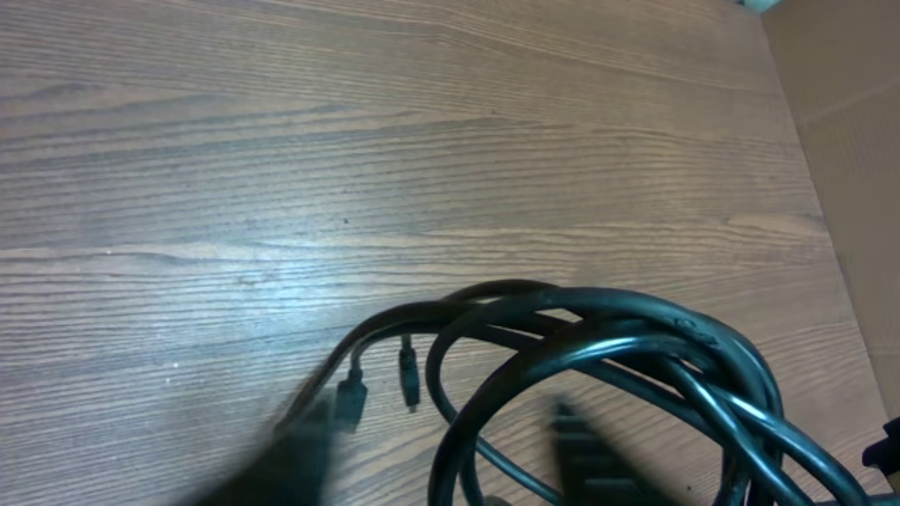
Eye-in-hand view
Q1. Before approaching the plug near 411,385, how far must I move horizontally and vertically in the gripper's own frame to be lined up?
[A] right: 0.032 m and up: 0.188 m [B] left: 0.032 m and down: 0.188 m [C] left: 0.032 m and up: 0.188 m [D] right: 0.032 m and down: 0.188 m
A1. B

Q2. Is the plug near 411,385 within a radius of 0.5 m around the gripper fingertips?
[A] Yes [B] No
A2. A

